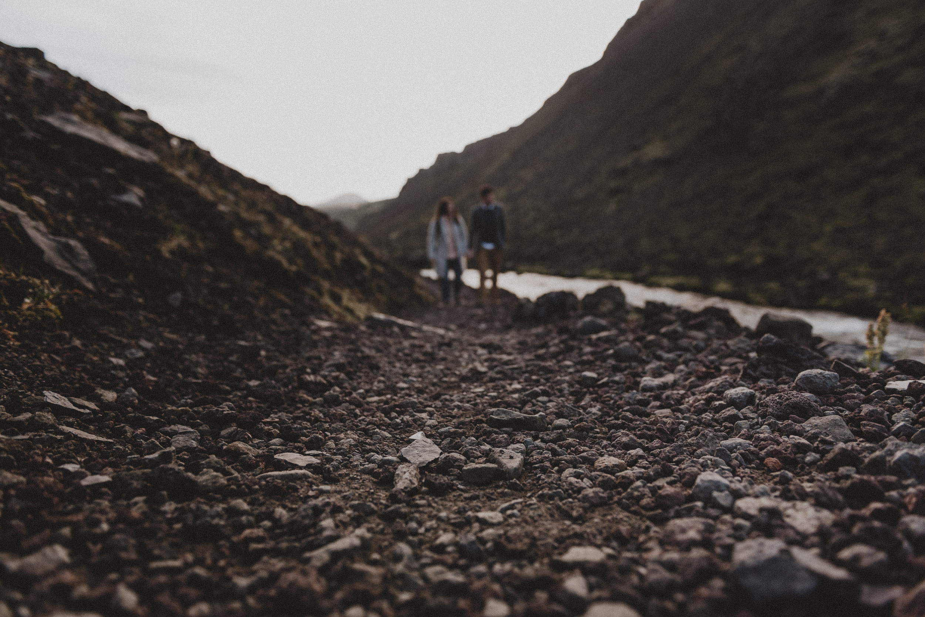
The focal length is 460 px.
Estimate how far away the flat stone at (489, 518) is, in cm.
309.2
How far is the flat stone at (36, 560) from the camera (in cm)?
215.2
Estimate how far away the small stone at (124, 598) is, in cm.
204.1
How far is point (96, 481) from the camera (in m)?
3.025
